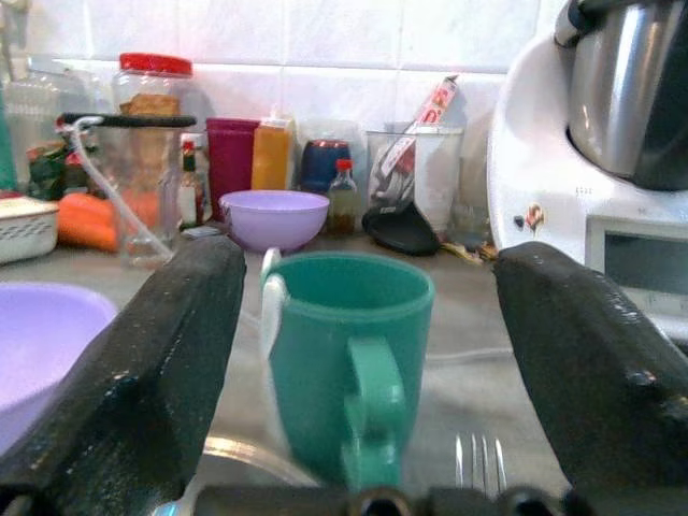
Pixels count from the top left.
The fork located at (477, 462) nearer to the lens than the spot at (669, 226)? yes
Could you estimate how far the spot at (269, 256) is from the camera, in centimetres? 22.4 cm or so.
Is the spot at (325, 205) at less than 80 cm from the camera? yes
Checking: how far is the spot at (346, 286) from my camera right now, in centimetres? The spot at (346, 286) sits about 24.7 cm away.
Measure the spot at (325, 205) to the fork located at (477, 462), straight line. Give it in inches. Best guess: 15.7 in.
